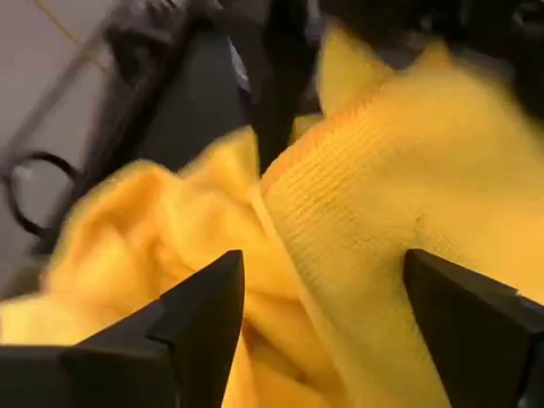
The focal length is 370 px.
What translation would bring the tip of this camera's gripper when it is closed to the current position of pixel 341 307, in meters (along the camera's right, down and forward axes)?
(0.006, 0.011, 0.002)

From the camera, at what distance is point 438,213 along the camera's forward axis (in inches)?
4.22

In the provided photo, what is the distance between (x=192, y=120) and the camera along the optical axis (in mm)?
394

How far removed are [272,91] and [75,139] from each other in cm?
180.9

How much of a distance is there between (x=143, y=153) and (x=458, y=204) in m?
0.329

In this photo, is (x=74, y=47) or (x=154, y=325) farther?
(x=74, y=47)

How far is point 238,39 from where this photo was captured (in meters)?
0.154

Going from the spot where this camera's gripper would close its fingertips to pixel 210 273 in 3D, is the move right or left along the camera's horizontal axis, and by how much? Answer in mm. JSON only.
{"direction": "left", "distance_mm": 30}

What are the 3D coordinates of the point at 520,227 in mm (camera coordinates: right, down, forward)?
(76, 7, 108)

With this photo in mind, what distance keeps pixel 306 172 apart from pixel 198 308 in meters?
0.053

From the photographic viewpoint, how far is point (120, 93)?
0.429 metres

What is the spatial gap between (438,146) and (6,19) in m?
2.970

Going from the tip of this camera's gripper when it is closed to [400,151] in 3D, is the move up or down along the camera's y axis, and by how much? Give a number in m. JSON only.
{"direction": "up", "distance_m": 0.036}

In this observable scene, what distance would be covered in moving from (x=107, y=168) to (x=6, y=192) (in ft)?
5.129

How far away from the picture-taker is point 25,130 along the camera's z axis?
5.855 feet

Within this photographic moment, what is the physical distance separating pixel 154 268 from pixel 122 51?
383mm

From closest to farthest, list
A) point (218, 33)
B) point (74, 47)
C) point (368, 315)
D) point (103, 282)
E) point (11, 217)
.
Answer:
point (368, 315)
point (103, 282)
point (218, 33)
point (11, 217)
point (74, 47)

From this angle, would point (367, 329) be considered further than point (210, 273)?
Yes

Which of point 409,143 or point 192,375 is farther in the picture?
point 409,143

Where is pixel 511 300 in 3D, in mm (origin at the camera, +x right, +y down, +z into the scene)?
(47, 19, 68)

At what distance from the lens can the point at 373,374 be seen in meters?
0.111

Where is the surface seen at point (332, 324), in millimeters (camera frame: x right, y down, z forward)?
(19, 37, 113)

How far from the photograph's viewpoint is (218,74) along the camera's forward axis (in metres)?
0.432

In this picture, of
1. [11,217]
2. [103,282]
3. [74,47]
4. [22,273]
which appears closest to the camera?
[103,282]

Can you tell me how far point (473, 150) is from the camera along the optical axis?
0.353 feet

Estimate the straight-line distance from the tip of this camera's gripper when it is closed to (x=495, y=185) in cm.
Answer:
5.9

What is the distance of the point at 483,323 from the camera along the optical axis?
2.64 inches
